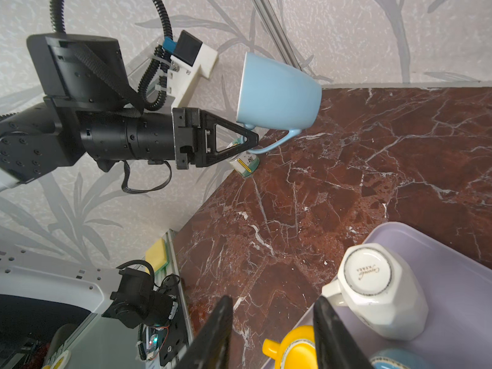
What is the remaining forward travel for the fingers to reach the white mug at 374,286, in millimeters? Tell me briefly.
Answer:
Roughly 75 mm ahead of the tips.
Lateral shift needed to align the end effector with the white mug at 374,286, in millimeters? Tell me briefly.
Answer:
103 mm right, more or less.
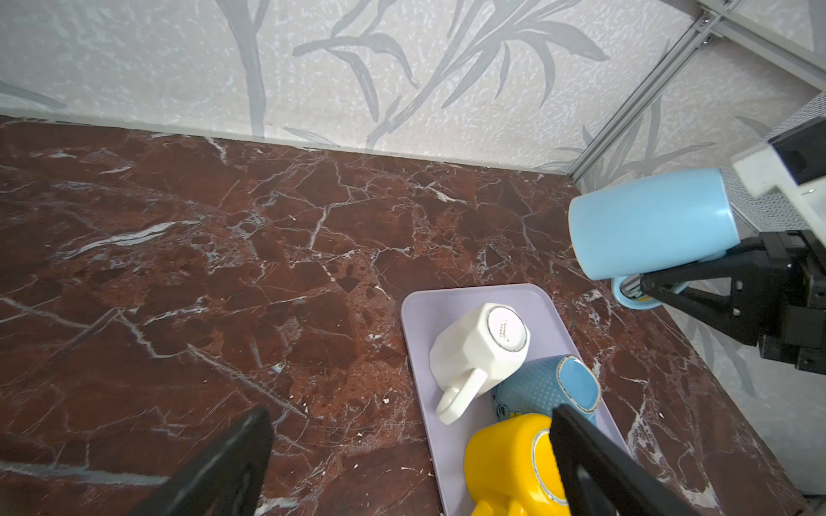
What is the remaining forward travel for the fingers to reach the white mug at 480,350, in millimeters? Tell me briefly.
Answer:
Roughly 157 mm ahead of the tips.
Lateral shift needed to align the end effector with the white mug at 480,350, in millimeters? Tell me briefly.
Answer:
71 mm right, more or less.
